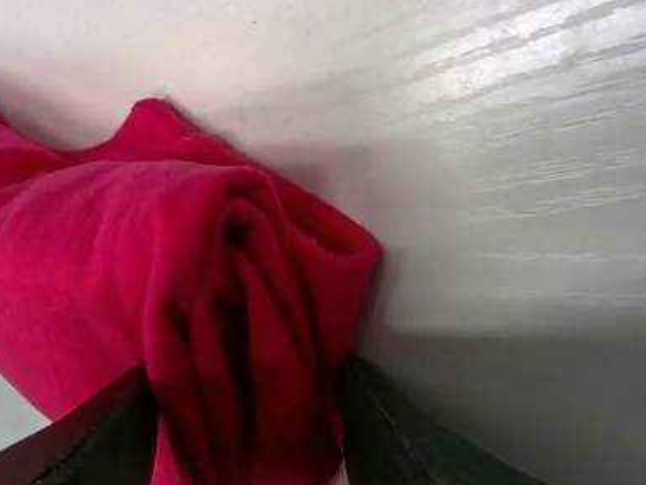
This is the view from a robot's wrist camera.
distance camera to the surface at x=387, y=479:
9.2 cm.
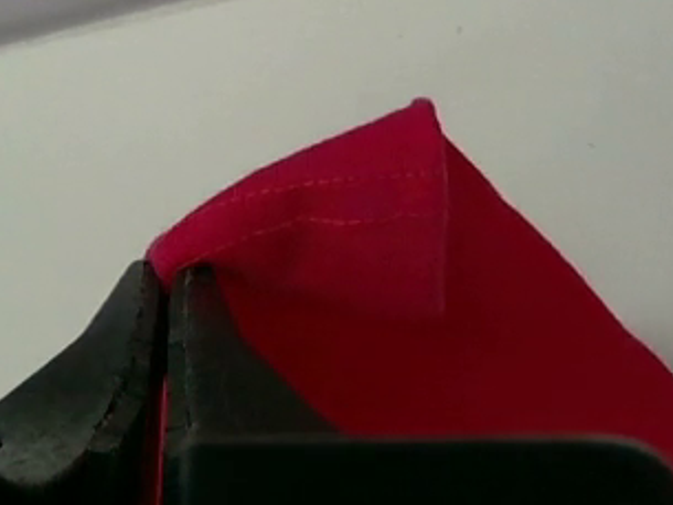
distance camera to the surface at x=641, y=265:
30.0 cm.
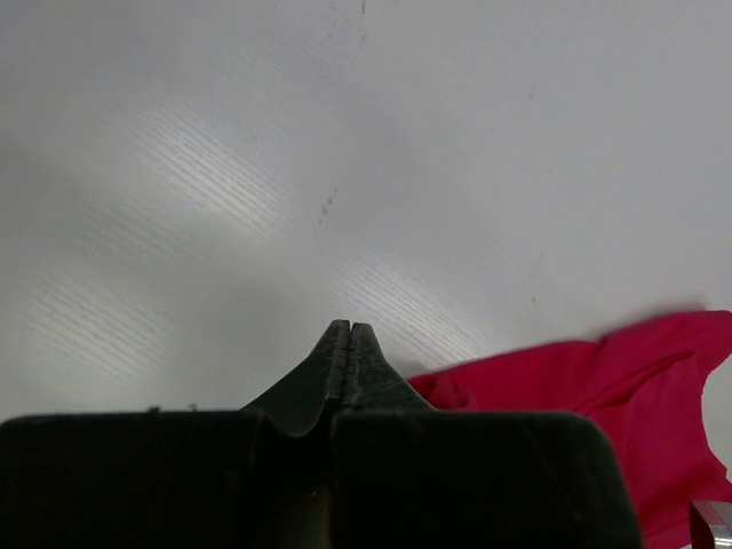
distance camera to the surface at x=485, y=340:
34.3 cm.
